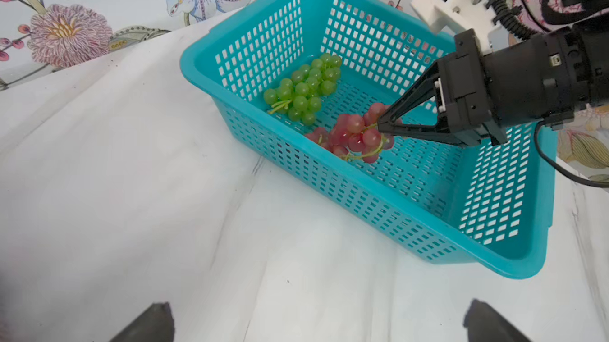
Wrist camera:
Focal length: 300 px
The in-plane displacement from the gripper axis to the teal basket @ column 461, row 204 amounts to 16.2 centimeters to the right and 12.3 centimeters down.
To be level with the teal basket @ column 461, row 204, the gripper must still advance 22.4 centimeters.
